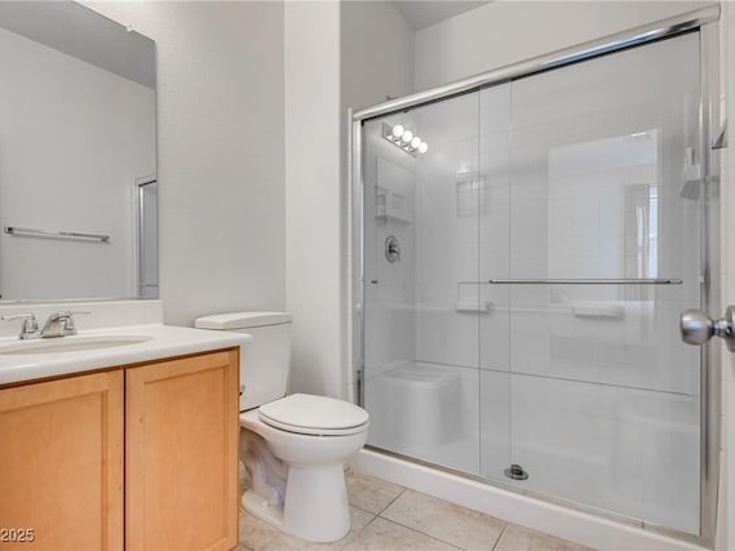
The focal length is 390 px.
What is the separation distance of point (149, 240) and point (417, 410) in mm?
1574

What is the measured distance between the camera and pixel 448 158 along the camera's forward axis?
2.33 m

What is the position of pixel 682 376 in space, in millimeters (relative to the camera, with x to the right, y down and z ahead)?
(1380, 441, 1671)

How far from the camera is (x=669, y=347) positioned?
176 cm

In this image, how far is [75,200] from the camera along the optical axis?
4.61ft

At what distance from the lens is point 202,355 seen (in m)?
1.16

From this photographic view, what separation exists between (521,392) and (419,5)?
2.44 meters

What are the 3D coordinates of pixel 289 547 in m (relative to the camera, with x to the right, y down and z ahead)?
(-0.28, 0.97, 1.39)

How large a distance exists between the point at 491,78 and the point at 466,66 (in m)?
0.95

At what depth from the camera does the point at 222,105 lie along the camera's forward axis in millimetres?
1834

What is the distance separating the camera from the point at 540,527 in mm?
1464

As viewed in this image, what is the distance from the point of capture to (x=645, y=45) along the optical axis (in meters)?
1.40

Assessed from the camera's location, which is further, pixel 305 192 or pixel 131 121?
pixel 305 192

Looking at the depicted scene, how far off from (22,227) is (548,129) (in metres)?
2.34

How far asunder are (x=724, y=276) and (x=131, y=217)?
2078mm

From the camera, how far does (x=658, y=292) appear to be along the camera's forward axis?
1772 millimetres

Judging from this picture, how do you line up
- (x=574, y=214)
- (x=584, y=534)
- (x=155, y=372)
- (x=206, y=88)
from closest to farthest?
(x=155, y=372)
(x=584, y=534)
(x=206, y=88)
(x=574, y=214)

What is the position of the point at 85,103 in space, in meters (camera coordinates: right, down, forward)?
(-1.02, -0.62, 1.42)

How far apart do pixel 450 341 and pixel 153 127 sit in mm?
1897

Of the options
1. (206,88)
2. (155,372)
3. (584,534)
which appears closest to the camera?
(155,372)

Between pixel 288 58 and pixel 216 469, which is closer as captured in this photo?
pixel 216 469

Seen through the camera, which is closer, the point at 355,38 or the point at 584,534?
the point at 584,534

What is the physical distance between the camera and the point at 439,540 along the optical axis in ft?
4.66
